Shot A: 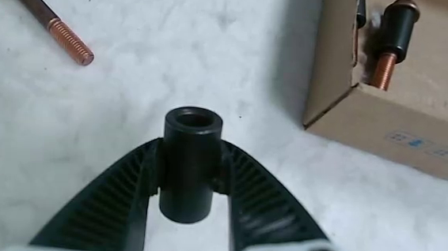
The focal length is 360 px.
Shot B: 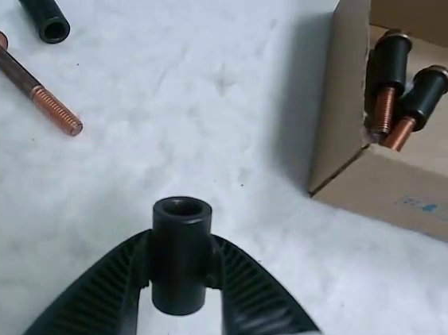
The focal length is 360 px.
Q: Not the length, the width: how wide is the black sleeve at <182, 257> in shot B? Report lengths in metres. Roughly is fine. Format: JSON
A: {"result_m": 0.02}
